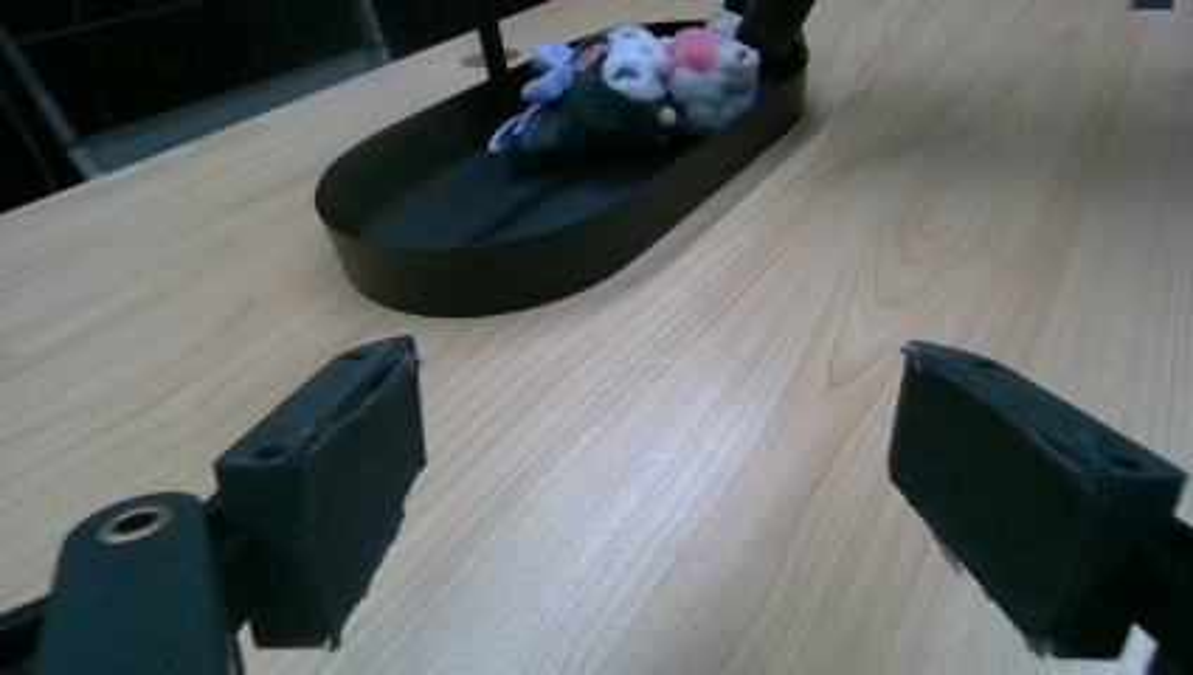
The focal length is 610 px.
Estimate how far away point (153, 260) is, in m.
0.295
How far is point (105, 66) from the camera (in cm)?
127.6
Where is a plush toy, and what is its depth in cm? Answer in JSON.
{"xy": [713, 77], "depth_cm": 29.2}
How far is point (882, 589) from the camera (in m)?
0.138
